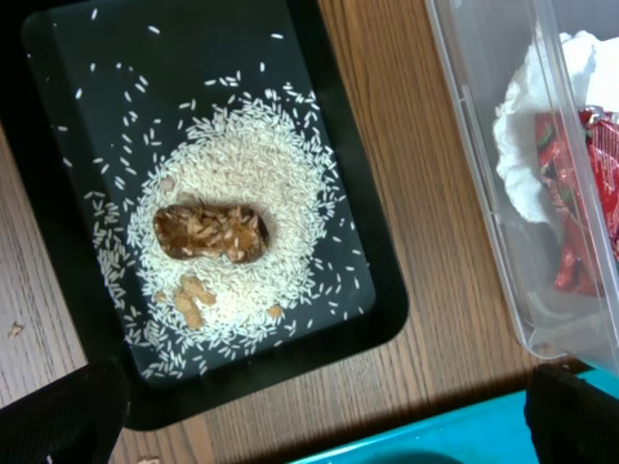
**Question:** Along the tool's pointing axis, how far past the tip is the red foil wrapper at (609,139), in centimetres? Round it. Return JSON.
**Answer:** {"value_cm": 19}

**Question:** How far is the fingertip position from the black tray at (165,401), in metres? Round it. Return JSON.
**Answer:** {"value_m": 0.21}

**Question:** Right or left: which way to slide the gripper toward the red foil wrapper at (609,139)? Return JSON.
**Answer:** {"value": "right"}

